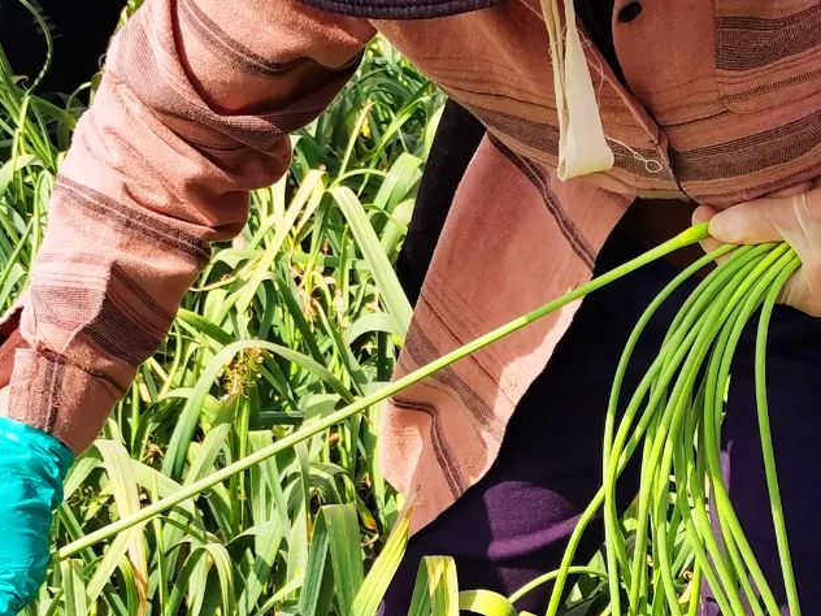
**Question:** need distance the dark purple trousers near [813, 468] to the green stem near [374, 399]
Tell me briefly.
**Answer:** About 0.4 m.

**Question:** What depth does the camera see the dark purple trousers at? Tell me briefly.
**Answer:** 1.6 m, roughly.

